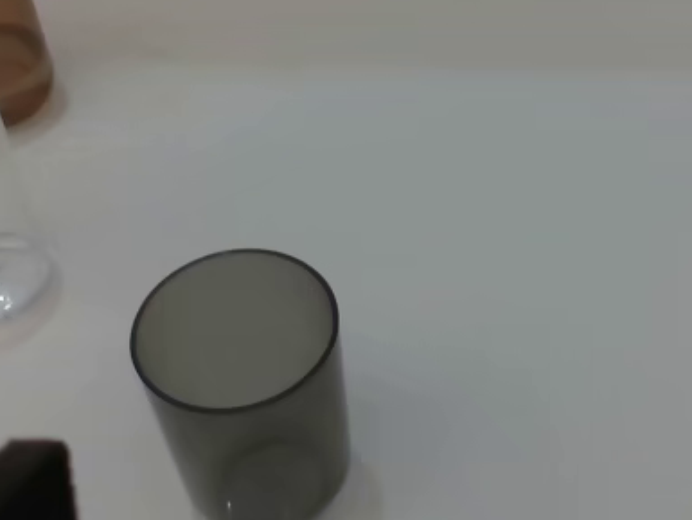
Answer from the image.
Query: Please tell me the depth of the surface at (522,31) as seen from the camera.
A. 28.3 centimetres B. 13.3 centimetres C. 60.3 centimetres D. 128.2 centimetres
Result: C
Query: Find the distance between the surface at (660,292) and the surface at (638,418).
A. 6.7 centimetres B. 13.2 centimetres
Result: A
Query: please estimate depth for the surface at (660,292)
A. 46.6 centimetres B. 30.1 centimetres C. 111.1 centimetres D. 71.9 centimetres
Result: A
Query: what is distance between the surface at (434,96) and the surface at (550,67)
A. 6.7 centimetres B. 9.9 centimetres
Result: A
